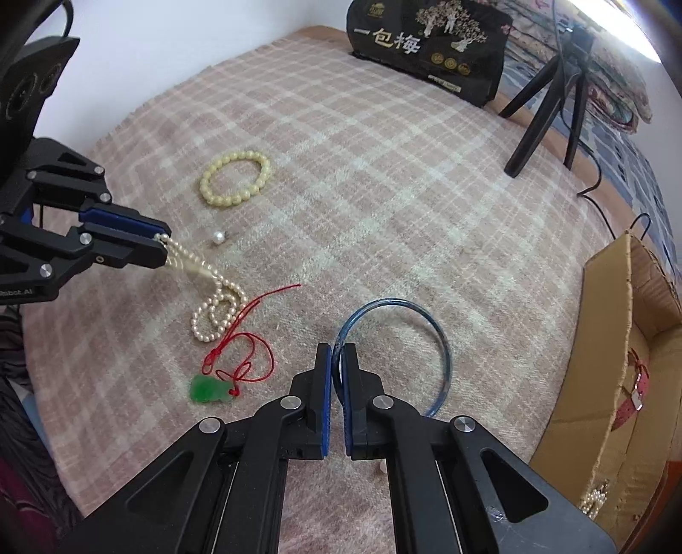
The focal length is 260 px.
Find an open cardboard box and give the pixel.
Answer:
(618, 384)

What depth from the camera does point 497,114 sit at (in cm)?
24.2

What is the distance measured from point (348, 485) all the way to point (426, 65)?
0.433 m

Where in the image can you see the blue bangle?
[431, 328]

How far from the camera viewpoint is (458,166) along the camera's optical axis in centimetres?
19.5

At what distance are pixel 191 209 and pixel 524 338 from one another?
0.849ft

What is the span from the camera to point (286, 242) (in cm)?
16.5

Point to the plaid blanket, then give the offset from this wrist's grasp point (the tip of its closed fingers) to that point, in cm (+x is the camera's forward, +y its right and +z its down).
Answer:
[384,192], offset (5.1, 3.4, -10.2)

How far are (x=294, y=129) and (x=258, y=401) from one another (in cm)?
22.2

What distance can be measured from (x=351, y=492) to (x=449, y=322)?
0.113 metres

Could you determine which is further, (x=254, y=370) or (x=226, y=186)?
(x=226, y=186)

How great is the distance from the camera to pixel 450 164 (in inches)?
7.69

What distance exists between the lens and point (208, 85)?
269 mm

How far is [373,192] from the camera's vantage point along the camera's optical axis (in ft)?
0.593

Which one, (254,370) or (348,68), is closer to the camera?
(254,370)

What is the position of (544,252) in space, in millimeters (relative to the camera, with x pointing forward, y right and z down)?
(162, 169, -25)

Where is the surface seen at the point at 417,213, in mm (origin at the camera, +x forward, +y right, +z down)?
(173, 57, -49)

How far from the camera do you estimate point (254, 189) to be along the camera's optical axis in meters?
0.181

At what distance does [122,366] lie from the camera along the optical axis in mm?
133

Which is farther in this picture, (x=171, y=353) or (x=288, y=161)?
(x=288, y=161)
